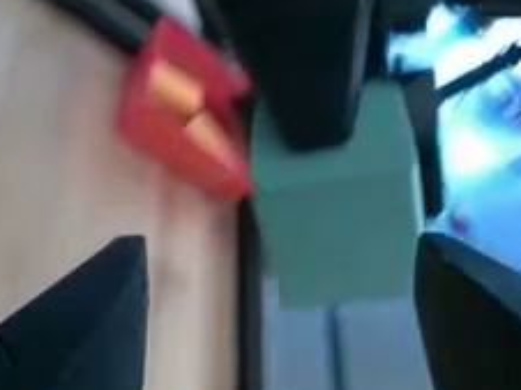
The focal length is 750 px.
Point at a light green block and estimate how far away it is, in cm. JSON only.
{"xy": [335, 197], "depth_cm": 14.3}
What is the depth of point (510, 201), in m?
4.084
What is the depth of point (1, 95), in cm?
56.2
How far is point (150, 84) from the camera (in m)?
0.639
